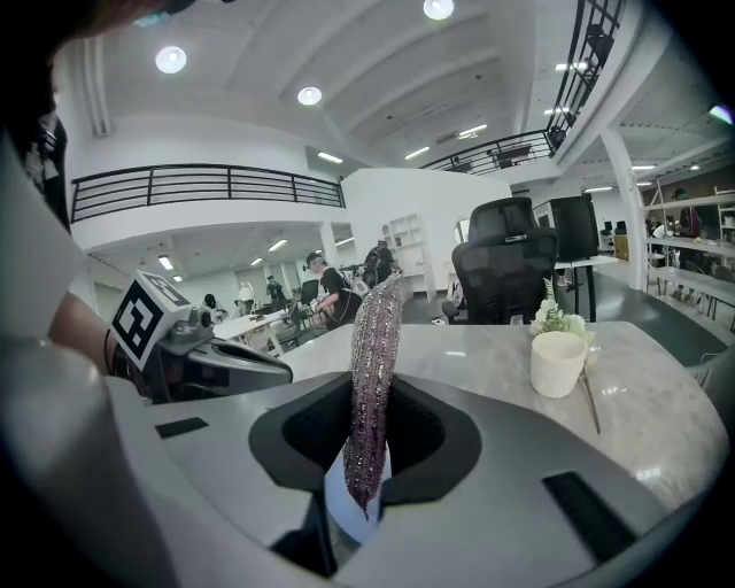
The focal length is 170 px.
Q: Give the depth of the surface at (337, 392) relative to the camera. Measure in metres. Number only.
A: 0.079
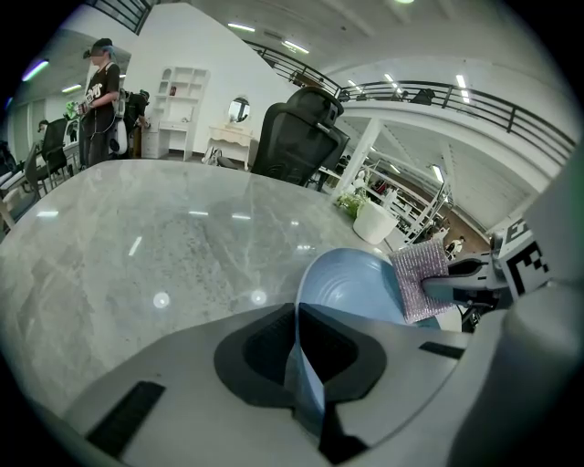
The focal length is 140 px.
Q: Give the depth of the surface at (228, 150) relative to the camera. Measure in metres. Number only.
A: 2.605
